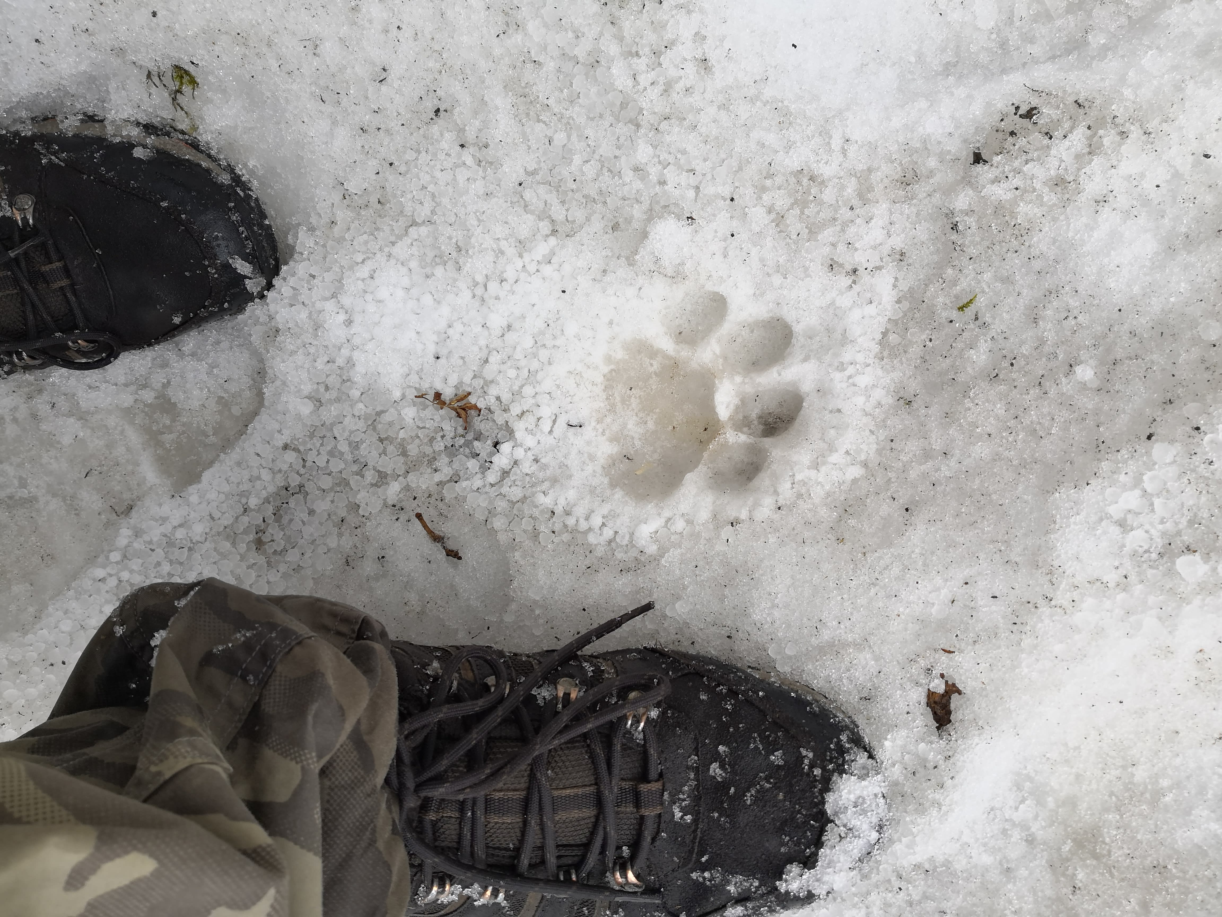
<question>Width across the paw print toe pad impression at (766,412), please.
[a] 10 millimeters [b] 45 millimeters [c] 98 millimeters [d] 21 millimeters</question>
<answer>d</answer>
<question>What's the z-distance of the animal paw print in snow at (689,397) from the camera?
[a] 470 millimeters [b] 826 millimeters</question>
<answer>a</answer>
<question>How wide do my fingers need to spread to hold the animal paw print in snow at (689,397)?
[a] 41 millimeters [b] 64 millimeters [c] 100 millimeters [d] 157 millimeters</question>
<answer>c</answer>
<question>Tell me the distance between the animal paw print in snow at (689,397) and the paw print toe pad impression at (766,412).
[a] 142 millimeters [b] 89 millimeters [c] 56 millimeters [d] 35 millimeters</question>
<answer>d</answer>
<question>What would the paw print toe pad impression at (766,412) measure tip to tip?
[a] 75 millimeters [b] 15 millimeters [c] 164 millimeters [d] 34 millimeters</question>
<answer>d</answer>
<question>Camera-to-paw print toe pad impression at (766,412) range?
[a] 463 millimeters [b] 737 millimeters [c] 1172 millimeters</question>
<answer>a</answer>
